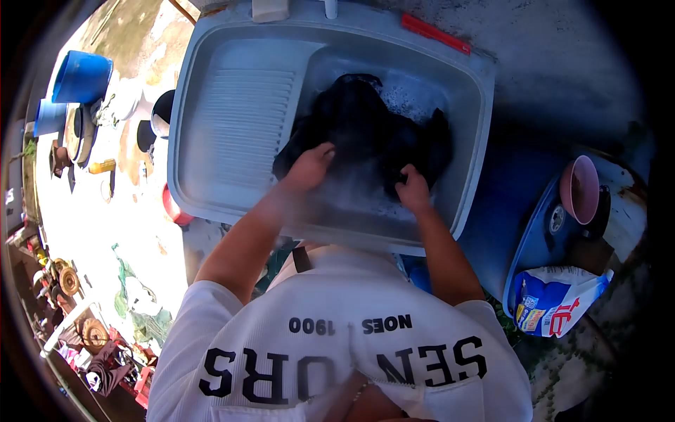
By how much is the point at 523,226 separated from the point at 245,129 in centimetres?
77.8

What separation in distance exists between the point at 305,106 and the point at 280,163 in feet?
0.74

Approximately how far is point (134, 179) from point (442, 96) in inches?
97.47

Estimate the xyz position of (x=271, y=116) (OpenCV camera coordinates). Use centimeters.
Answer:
(-15.0, -22.2, 46.9)

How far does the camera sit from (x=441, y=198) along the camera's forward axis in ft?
1.89

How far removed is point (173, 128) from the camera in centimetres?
41.1

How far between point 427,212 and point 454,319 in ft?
0.95

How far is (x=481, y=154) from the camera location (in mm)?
445

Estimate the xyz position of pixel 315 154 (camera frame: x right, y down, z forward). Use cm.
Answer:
(-3.8, -11.1, 43.0)

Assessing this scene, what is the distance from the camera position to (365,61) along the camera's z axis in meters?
0.51

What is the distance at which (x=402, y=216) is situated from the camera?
63.5 centimetres

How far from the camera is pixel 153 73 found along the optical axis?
1168 millimetres

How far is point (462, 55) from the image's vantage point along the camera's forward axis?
36.0 cm

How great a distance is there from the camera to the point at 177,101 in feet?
1.27

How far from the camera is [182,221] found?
1.36 meters

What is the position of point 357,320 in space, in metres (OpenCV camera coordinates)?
(0.026, 0.126, 0.221)
